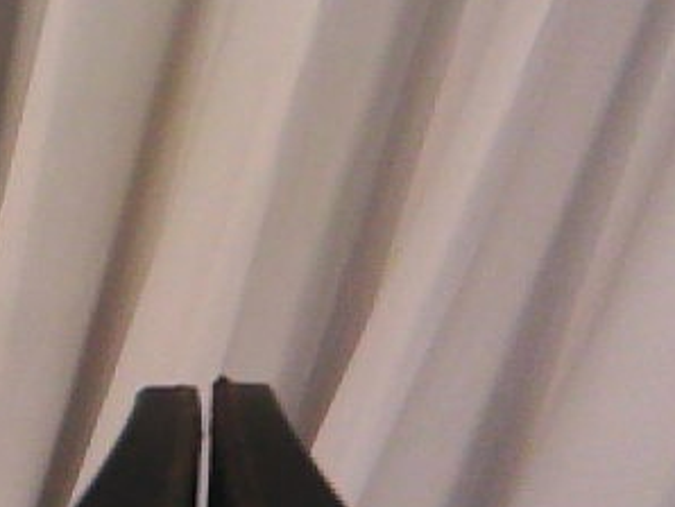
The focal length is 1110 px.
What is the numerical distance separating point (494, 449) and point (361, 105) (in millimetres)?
218

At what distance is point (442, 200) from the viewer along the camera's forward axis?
58.7cm

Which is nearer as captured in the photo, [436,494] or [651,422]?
[651,422]

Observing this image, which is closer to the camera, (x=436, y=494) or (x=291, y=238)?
(x=291, y=238)

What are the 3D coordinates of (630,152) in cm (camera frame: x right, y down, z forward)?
(15.3, -5.4, 61.1)

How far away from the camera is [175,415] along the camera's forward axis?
0.103 metres

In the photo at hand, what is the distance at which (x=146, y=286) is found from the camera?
0.643 meters

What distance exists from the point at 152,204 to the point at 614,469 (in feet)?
0.960

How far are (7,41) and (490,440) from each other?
37.0cm

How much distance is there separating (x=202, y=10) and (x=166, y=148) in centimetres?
8.2

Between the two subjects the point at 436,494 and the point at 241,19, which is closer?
the point at 241,19

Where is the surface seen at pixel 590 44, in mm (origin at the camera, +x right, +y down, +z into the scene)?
(126, -106, 581)

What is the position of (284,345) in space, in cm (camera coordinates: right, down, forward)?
(-3.1, 5.3, 64.9)

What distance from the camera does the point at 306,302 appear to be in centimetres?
64.6

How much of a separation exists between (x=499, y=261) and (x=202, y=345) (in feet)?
0.553

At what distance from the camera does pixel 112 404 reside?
26.13 inches

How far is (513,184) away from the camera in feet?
1.964

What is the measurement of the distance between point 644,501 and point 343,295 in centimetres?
19.2

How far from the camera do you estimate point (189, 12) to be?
621mm

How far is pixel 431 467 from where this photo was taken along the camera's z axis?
2.169 feet

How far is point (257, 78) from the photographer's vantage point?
1.910 ft
